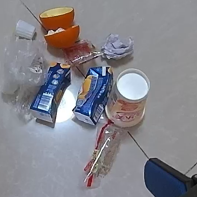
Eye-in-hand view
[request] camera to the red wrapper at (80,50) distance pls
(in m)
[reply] 0.587 m
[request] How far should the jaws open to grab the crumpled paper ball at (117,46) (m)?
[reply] 0.070 m
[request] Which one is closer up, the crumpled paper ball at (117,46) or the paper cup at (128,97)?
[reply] The paper cup
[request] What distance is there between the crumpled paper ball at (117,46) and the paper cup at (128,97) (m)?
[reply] 0.188 m
